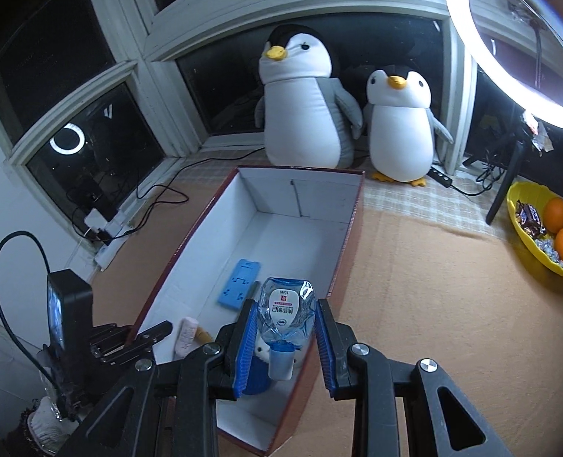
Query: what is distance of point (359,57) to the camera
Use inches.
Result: Around 13.2 inches.
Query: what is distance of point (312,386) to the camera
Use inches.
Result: Depth: 7.8 inches.
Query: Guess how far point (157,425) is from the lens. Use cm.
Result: 4.4 centimetres.
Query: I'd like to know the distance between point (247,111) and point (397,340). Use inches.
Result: 23.9 inches
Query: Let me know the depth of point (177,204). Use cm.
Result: About 50.9 centimetres.
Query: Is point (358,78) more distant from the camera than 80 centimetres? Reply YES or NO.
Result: NO
